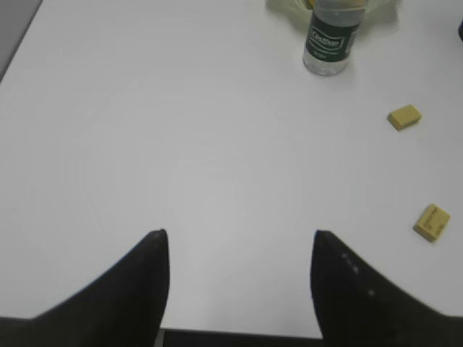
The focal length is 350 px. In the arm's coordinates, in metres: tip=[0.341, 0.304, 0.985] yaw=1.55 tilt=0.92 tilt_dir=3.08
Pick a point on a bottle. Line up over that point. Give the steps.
Bottle: pixel (336, 18)
Where the gripper would land: (219, 332)
Error right in the picture ~ 0.119 m
Error up in the picture ~ 0.310 m
Picture right, in the arm's axes = (cos(yaw), sin(yaw)) = (cos(1.55), sin(1.55)) = (0.021, 1.000)
Picture up, in the arm's axes = (-sin(yaw), cos(yaw)) = (-1.000, 0.021)
Move = error right * picture right + error up * picture up = 0.119 * (0.021, 1.000) + 0.310 * (-1.000, 0.021) = (-0.308, 0.126) m
Target = tip + move = (0.341, 0.304) + (-0.308, 0.126) = (0.033, 0.430) m
Length of the move = sqrt((-0.308)**2 + 0.126**2) = 0.333 m
Already lined up (within 0.02 m)? 0.333 >= 0.02, so no
